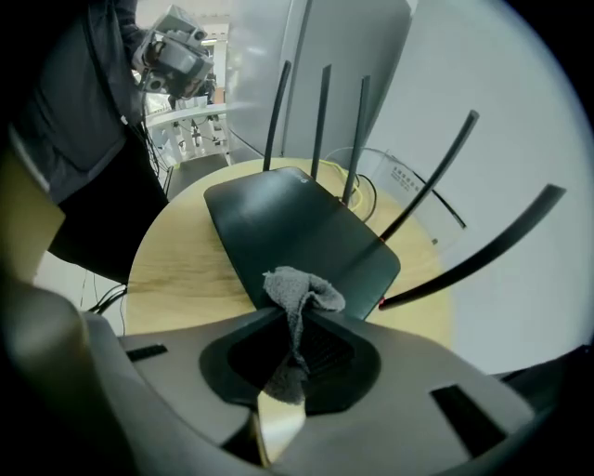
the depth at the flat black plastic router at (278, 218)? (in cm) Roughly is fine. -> Somewhere near 17 cm.
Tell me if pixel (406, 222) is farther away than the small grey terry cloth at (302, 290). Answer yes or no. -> yes
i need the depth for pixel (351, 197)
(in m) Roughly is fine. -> It's 0.30 m away.
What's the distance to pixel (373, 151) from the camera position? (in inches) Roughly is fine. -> Looks like 16 in.
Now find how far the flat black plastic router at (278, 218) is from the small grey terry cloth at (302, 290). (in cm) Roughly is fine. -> Just about 9 cm.
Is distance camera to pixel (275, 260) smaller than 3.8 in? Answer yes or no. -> no
